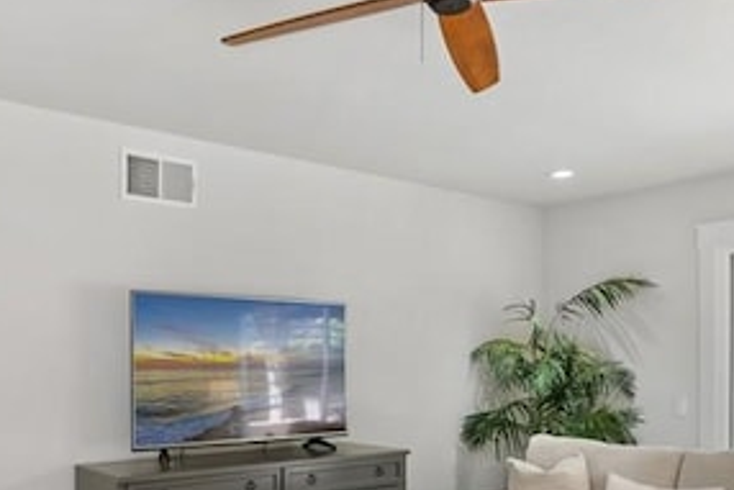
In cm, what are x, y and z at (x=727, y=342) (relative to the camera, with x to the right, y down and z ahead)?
(217, 63, 478)

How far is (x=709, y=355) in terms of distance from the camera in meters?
4.78

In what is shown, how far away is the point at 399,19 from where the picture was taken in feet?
8.71

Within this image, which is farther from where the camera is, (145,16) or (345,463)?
(345,463)

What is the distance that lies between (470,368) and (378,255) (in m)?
1.09

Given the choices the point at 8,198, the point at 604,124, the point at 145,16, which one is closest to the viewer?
the point at 145,16

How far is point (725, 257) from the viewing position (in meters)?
4.83

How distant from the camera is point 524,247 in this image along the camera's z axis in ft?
18.4

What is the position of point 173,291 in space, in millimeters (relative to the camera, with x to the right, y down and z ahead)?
(-961, 236, 3639)

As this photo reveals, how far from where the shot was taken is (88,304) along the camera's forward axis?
11.2ft

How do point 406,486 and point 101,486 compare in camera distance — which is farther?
point 406,486

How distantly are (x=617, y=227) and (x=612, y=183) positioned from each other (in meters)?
0.43

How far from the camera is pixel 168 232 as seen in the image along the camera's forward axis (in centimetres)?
373

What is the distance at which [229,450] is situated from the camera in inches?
146

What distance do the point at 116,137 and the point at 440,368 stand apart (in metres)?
2.48

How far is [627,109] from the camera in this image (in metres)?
3.64

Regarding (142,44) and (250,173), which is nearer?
(142,44)

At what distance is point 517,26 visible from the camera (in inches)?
109

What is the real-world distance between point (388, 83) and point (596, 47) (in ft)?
2.57

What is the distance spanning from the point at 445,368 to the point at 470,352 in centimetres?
27

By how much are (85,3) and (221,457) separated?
2.05 m

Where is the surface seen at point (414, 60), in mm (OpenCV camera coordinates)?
(161, -667, 2997)

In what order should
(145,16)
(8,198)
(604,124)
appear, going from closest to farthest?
(145,16) < (8,198) < (604,124)
